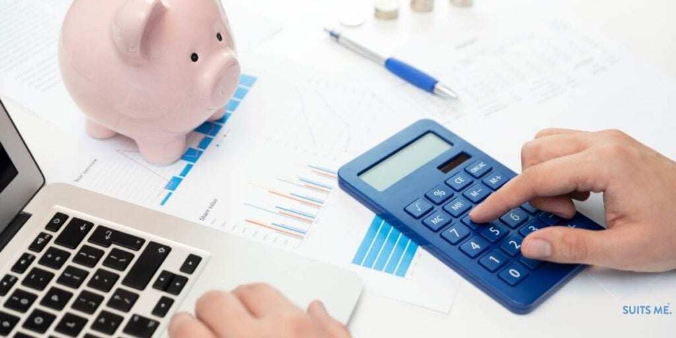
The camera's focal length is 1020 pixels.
distance from camera to the blue calculator @ column 441, row 208? Use a full sentence.
Answer:
The camera depth at the blue calculator @ column 441, row 208 is 26.3 inches.
What would you say the width of the laptop key @ column 146, row 265 is? Use a full sentence.
Answer:
The laptop key @ column 146, row 265 has a width of 0.5 inches.
The blue calculator @ column 441, row 208 to the ballpoint pen @ column 397, row 67, how far? Use a full sentence.
Answer:
The distance from the blue calculator @ column 441, row 208 to the ballpoint pen @ column 397, row 67 is 6.9 inches.
Let's figure out how wide the ballpoint pen @ column 397, row 67 is. Use a full sentence.
Answer:
Width-wise, the ballpoint pen @ column 397, row 67 comes in at 0.4 inches.
How long is the calculator display screen @ column 405, row 162 from one end to the other? Use a full sentence.
Answer:
At full length, the calculator display screen @ column 405, row 162 measures close to 2.4 inches.
Please tell me whether the calculator display screen @ column 405, row 162 or the laptop key @ column 146, row 265 is farther from the camera. Use a full sentence.
Answer:
Of the calculator display screen @ column 405, row 162 and the laptop key @ column 146, row 265, the more remote from the camera is the calculator display screen.
